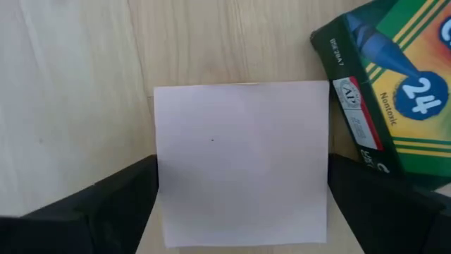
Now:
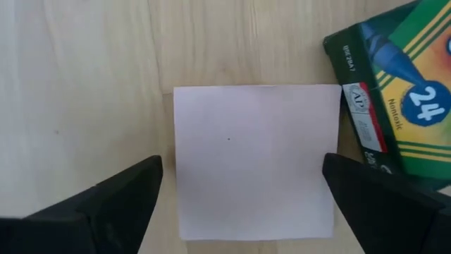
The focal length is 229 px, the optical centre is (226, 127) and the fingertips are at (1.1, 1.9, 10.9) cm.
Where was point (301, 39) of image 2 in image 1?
[289, 34]
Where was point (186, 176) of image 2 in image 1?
[171, 179]
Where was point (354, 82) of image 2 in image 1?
[343, 77]
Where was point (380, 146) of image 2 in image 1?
[375, 143]
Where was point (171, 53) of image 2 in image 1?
[154, 53]
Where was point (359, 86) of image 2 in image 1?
[349, 81]
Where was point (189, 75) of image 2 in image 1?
[173, 75]
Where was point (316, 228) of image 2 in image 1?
[309, 235]
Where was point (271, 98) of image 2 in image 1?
[259, 98]
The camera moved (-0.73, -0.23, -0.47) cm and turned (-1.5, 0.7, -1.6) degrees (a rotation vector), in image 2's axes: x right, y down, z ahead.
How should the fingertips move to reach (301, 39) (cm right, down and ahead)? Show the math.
Match in image 1: (289, 34)
Lens distortion: small
Without the rotation = (289, 34) rotated by (1.5, -0.7, 1.6) degrees = (289, 29)
Shift in x = 289 − 301 = -12 px
Pixels from centre = 289 − 226 = 63 px
Depth = (focal length × move right − pixels from centre × move ahead) ÷ shift = (229 × (-0.73) − 63 × (-0.47)) ÷ (-12) = (-167.17 − (-29.61)) ÷ (-12) = -137.56 ÷ (-12) = 11.5 cm
Right of the camera = (x − centre x) × depth ÷ focal length = (301 − 226) × 11.5 ÷ 229 = 3.8 cm
Down from the camera = (y − centre y) × depth ÷ focal length = (39 − 127) × 11.5 ÷ 229 = -4.4 cm
Offset = (right, down, depth) − fingertips = (3.8, -4.4, 11.5) − (1.1, 1.9, 10.9) = (2.7, -6.3, 0.6) cm
If I closed now, would that point be between the fingertips? no
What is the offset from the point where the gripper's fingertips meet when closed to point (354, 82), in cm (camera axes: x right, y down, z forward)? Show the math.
Match in image 1: (343, 77)
Lens distortion: small
Without the rotation = (343, 77) rotated by (1.5, -0.7, 1.6) degrees = (342, 74)
Shift in x = 342 − 354 = -12 px
Pixels from centre = 342 − 226 = 116 px
Depth = (focal length × move right − pixels from centre × move ahead) ÷ shift = (229 × (-0.73) − 116 × (-0.47)) ÷ (-12) = (-167.17 − (-54.52)) ÷ (-12) = -112.65 ÷ (-12) = 9.4 cm
Right of the camera = (x − centre x) × depth ÷ focal length = (354 − 226) × 9.4 ÷ 229 = 5.3 cm
Down from the camera = (y − centre y) × depth ÷ focal length = (82 − 127) × 9.4 ÷ 229 = -1.8 cm
Offset = (right, down, depth) − fingertips = (5.3, -1.8, 9.4) − (1.1, 1.9, 10.9) = (4.2, -3.7, -1.5) cm
If I closed now, would that point be between the fingertips? no
